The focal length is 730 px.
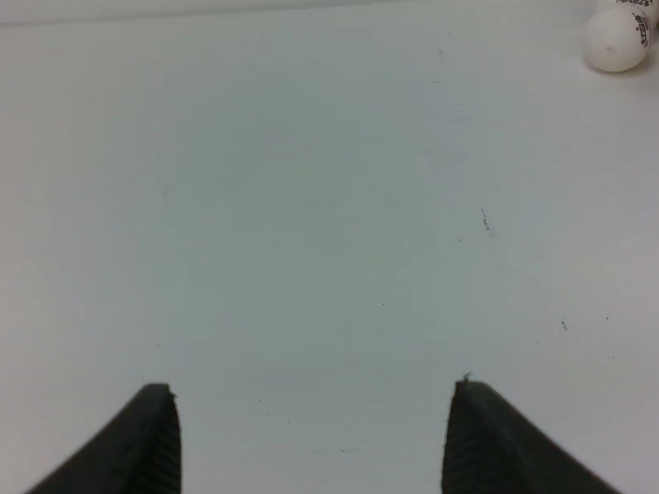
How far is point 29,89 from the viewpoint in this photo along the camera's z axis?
478 mm

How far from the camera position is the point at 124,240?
35.9 cm

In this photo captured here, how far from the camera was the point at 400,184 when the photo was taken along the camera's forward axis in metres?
0.387

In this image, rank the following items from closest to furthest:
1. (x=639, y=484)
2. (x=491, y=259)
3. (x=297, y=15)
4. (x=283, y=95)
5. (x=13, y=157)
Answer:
(x=639, y=484) < (x=491, y=259) < (x=13, y=157) < (x=283, y=95) < (x=297, y=15)

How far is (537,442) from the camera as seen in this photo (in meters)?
0.095

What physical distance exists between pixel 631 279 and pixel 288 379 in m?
0.158

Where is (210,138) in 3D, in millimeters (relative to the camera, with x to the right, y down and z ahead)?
(-69, -63, 426)

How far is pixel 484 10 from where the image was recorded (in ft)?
1.774

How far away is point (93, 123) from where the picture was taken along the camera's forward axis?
443 mm

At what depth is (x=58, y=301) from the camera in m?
0.329

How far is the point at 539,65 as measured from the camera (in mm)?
477

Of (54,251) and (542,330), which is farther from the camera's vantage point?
(54,251)

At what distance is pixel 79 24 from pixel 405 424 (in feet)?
1.389

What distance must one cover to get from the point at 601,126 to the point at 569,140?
2.4 cm

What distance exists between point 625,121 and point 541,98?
4.9 centimetres

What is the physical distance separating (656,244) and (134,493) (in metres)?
0.312

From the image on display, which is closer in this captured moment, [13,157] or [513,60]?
[13,157]

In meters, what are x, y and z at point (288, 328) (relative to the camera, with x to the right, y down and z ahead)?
(-0.018, 0.035, 0.313)

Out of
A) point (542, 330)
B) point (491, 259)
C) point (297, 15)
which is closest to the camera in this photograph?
point (542, 330)

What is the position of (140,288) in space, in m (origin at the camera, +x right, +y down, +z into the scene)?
(-0.087, 0.019, 0.334)

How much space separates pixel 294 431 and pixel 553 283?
13.6cm

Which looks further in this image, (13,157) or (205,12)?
(205,12)

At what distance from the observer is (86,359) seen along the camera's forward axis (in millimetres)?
302
